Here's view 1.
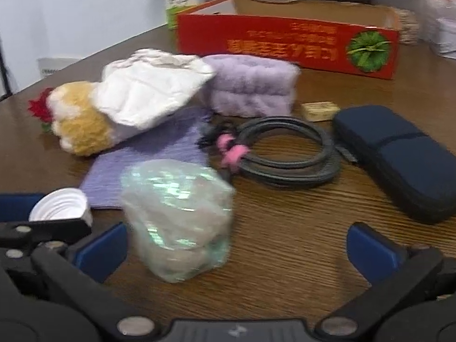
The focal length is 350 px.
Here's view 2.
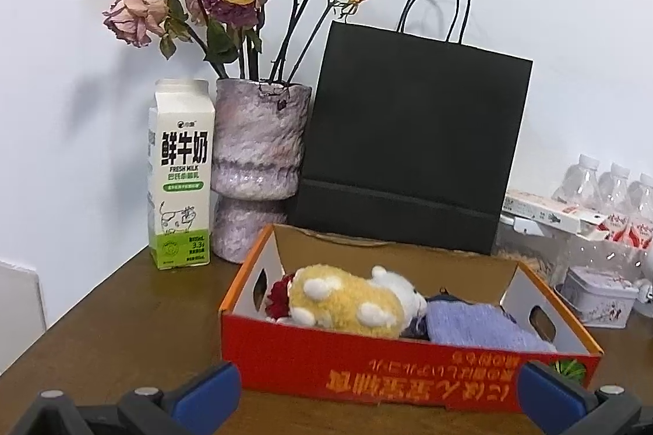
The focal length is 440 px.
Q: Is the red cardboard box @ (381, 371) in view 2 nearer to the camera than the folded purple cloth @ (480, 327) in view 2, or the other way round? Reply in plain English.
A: The red cardboard box is nearer the lens.
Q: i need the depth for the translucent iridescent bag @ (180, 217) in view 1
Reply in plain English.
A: The camera is 6.4 inches from the translucent iridescent bag @ (180, 217) in view 1.
